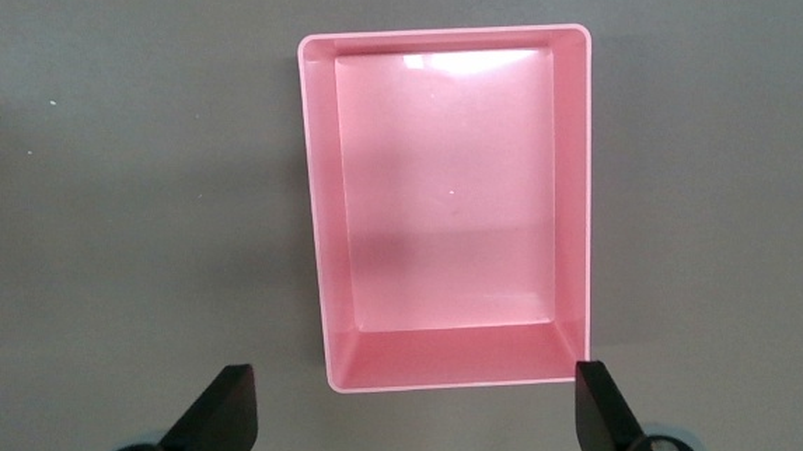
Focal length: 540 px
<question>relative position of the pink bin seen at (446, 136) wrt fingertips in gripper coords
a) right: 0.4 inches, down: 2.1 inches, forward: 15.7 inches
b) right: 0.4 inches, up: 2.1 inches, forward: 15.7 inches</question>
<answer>b</answer>
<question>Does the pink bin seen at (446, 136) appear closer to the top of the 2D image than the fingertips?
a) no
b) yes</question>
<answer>b</answer>
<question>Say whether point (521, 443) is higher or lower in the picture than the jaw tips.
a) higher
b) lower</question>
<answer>b</answer>
